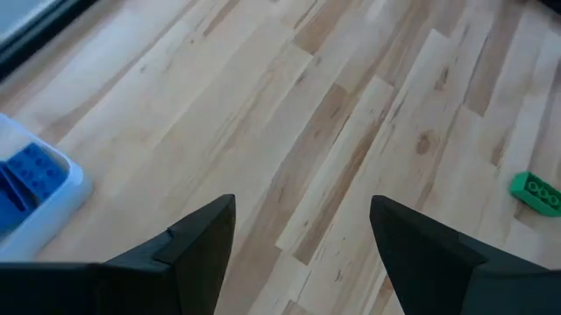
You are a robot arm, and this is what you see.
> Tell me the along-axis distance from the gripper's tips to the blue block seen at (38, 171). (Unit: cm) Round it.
16 cm.
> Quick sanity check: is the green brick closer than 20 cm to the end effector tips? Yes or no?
No.
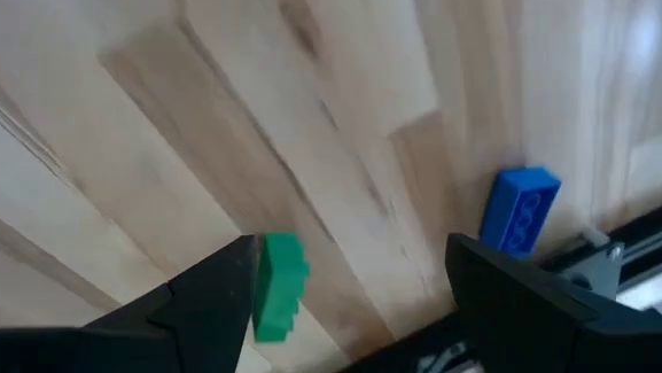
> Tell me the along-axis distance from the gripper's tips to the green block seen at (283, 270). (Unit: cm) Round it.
8 cm.
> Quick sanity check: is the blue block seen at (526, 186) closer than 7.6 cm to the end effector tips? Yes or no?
No.
